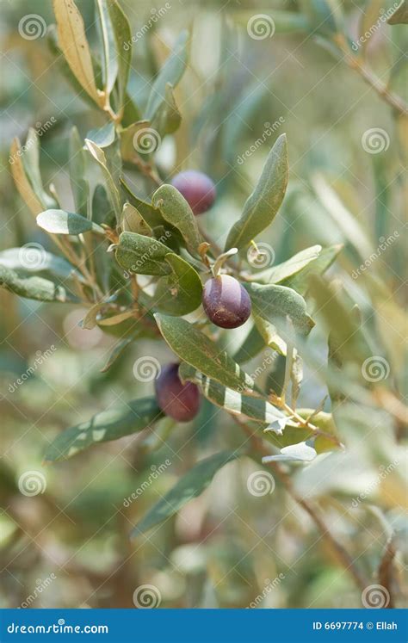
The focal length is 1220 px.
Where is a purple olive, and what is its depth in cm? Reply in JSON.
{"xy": [176, 395], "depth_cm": 42.0}
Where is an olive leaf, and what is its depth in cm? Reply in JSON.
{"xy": [262, 198], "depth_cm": 37.6}
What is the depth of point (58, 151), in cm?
53.8
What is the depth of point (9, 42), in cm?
58.2
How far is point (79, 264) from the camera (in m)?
0.422
